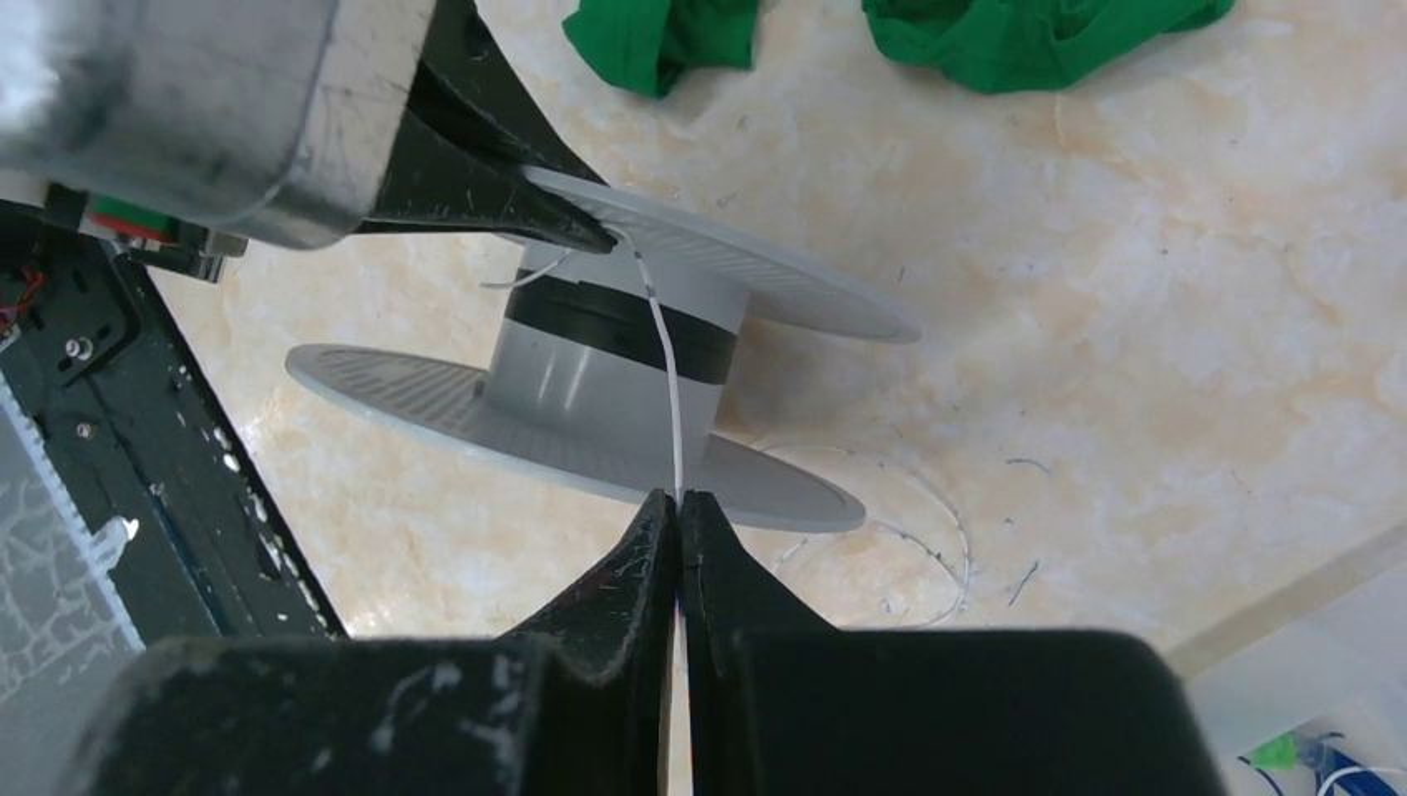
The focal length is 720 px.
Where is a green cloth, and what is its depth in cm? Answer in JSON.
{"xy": [642, 40], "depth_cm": 31.8}
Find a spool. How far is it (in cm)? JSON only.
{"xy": [559, 415], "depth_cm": 21.7}
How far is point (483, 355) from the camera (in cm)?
38.2
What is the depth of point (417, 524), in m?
0.395
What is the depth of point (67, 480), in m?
0.438
